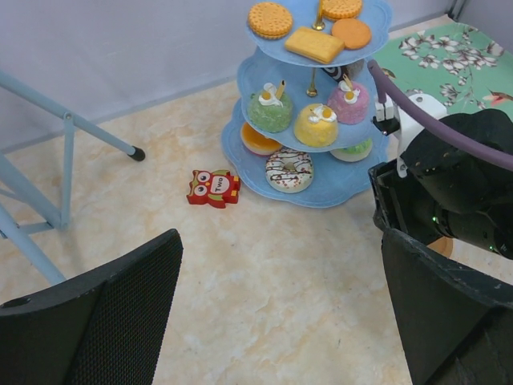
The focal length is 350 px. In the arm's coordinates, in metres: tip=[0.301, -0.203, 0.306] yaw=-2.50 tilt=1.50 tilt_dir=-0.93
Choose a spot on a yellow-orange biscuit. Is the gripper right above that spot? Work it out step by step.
Yellow-orange biscuit: at (349, 30)
Going straight down, the gripper lands at: (278, 363)
Offset right in the picture ≈ 0.074 m
Offset up in the picture ≈ 0.283 m
Picture right, in the arm's axes = (cos(yaw), sin(yaw)) = (cos(-2.50), sin(-2.50)) = (-0.801, -0.598)
Picture up, in the arm's axes = (-sin(yaw), cos(yaw)) = (0.598, -0.801)
Move = offset right × picture right + offset up × picture up = 0.074 × (-0.801, -0.598) + 0.283 × (0.598, -0.801) = (0.110, -0.271) m
Goal = tip + move = (0.301, -0.203) + (0.110, -0.271) = (0.411, -0.474) m
Distance to move = √(0.110² + (-0.271)²) = 0.292 m
Lined up (within 0.02 m)? 0.292 ≥ 0.02, so no
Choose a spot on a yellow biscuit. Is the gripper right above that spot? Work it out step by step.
Yellow biscuit: at (309, 43)
Going straight down, the gripper lands at: (278, 363)
Offset right in the picture ≈ 0.030 m
Offset up in the picture ≈ 0.259 m
Picture right, in the arm's axes = (cos(yaw), sin(yaw)) = (cos(-2.50), sin(-2.50)) = (-0.801, -0.598)
Picture up, in the arm's axes = (-sin(yaw), cos(yaw)) = (0.598, -0.801)
Move = offset right × picture right + offset up × picture up = 0.030 × (-0.801, -0.598) + 0.259 × (0.598, -0.801) = (0.131, -0.225) m
Goal = tip + move = (0.301, -0.203) + (0.131, -0.225) = (0.432, -0.428) m
Distance to move = √(0.131² + (-0.225)²) = 0.260 m
Lined up (within 0.02 m)? 0.260 ≥ 0.02, so no
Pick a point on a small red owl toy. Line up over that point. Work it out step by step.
Small red owl toy: at (215, 186)
Going straight down, the gripper lands at: (278, 363)
Offset right in the picture ≈ -0.090 m
Offset up in the picture ≈ 0.222 m
Picture right, in the arm's axes = (cos(yaw), sin(yaw)) = (cos(-2.50), sin(-2.50)) = (-0.801, -0.598)
Picture up, in the arm's axes = (-sin(yaw), cos(yaw)) = (0.598, -0.801)
Move = offset right × picture right + offset up × picture up = -0.090 × (-0.801, -0.598) + 0.222 × (0.598, -0.801) = (0.205, -0.124) m
Goal = tip + move = (0.301, -0.203) + (0.205, -0.124) = (0.506, -0.327) m
Distance to move = √(0.205² + (-0.124)²) = 0.240 m
Lined up already (within 0.02 m)? 0.240 ≥ 0.02, so no
